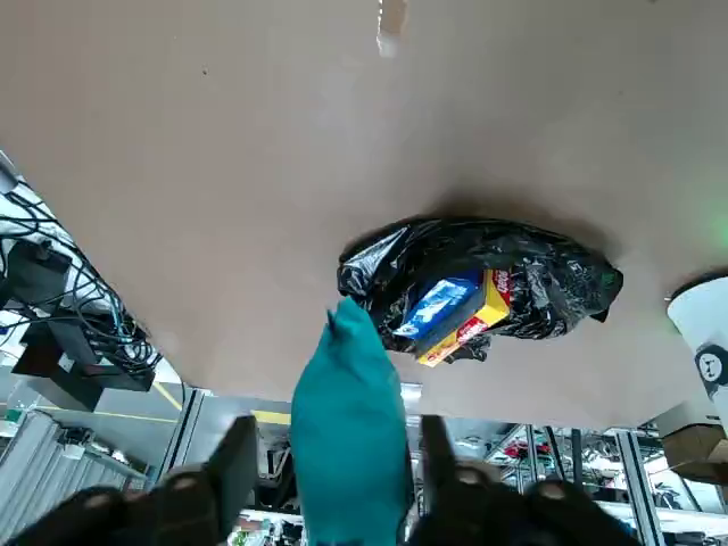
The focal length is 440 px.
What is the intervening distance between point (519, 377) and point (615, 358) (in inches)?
7.51

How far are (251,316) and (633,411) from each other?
35.69 inches

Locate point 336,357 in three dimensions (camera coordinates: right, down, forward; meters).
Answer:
(-0.011, 0.032, 0.171)

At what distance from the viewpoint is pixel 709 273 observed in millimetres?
609

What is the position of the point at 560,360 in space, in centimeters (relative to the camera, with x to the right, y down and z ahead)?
(38.3, 16.7, 86.4)

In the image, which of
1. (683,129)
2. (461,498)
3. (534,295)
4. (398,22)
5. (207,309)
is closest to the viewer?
(461,498)

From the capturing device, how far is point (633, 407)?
101.7 cm

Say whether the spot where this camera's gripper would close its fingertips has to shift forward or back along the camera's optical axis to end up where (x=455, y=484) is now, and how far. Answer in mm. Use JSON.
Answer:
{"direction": "back", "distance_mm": 54}

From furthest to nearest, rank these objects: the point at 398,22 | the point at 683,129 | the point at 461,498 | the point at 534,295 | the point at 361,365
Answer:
the point at 534,295
the point at 683,129
the point at 398,22
the point at 361,365
the point at 461,498

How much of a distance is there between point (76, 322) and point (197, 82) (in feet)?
2.087

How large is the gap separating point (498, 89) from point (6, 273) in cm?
83.4

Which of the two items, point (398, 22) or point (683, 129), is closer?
point (398, 22)

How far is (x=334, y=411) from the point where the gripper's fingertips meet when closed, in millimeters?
10

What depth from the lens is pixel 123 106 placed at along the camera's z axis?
48.1cm

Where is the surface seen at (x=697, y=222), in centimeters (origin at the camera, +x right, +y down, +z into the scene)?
(40.8, -6.5, 53.6)

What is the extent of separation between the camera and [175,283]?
76.4 cm

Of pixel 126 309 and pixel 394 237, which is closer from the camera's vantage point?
pixel 394 237

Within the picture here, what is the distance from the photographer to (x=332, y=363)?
17.0 cm

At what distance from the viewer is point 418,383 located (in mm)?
1025

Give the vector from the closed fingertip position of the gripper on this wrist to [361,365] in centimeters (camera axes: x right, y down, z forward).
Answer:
(0.7, -2.0, 1.2)

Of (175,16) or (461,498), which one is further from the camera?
(175,16)

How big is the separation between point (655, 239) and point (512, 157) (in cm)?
24.3

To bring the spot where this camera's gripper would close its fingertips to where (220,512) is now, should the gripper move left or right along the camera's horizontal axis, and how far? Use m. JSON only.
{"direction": "left", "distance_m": 0.029}

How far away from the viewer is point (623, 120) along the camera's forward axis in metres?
0.437

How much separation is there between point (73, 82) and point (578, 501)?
57.2 cm

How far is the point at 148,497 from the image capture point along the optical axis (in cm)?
10.1

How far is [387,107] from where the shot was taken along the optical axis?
45.2cm
